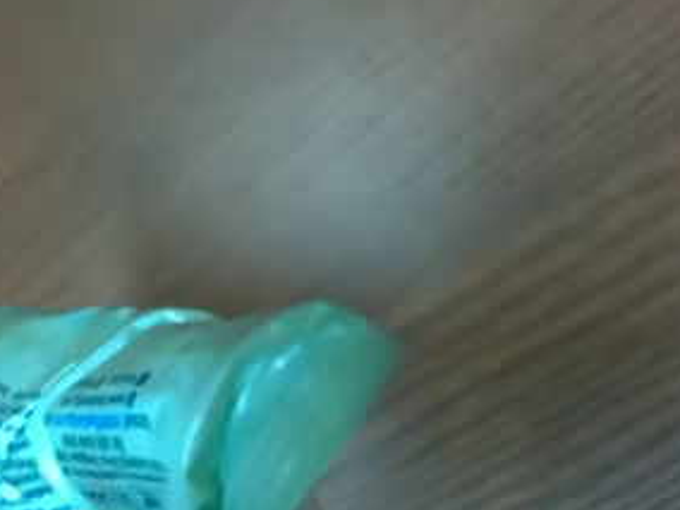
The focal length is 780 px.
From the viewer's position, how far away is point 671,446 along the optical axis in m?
0.245

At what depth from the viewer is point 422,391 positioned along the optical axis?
252 millimetres

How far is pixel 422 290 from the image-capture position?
0.251 metres

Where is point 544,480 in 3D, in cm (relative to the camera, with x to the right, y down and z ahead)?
(6.2, 7.0, 24.9)

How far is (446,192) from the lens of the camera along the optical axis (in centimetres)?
25.0

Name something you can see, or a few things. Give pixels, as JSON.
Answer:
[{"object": "pale green packet", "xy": [49, 472]}]

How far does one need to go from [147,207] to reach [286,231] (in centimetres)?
4.8

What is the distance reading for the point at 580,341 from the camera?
24.7 cm

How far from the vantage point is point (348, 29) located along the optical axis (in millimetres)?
252

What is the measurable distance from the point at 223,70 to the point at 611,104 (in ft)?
0.385

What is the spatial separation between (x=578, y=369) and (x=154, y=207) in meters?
0.143

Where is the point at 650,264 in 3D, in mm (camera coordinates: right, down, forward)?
(89, 3, 245)

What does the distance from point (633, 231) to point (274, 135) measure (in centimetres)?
11.1

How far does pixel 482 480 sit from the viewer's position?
0.250 m

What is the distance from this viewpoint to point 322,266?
25.4cm
